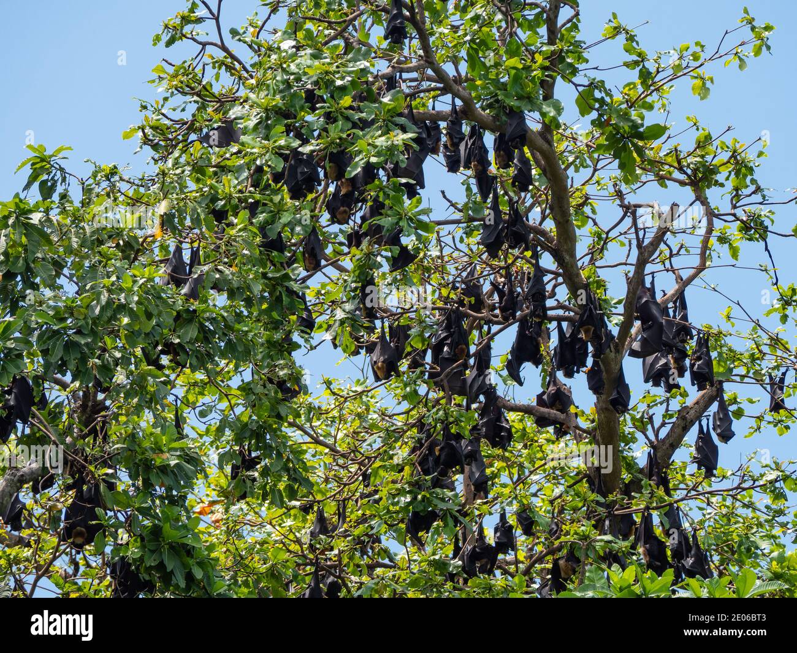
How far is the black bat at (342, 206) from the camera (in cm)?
1528.9
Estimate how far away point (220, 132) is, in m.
17.375
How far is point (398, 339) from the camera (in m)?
16.797
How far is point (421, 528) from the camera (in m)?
15.289
